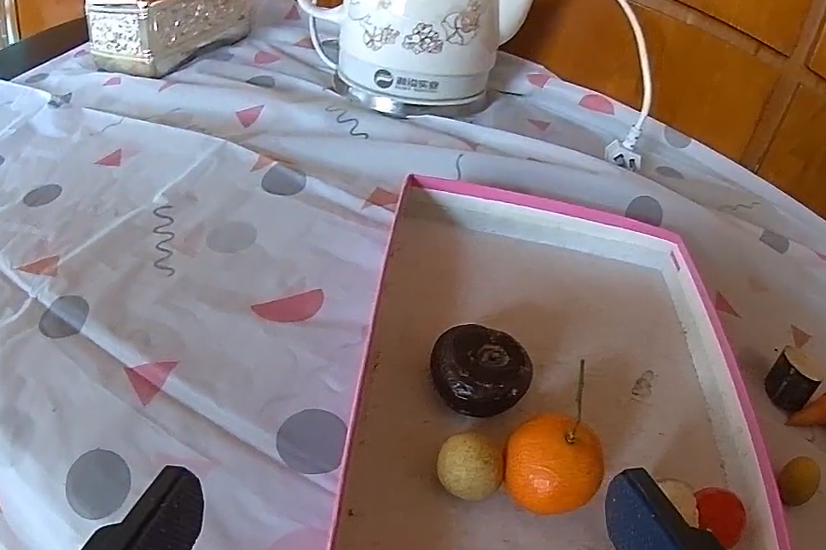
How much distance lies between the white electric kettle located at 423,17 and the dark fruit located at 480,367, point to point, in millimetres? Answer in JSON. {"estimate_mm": 316}
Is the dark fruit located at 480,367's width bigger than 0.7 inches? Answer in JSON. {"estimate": true}
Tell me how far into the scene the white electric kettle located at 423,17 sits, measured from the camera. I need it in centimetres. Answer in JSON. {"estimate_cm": 38}
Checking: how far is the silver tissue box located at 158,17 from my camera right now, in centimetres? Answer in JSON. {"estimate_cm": 43}
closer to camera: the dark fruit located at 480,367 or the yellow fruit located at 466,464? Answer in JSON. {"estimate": "yellow fruit"}
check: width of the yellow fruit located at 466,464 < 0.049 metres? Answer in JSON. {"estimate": true}
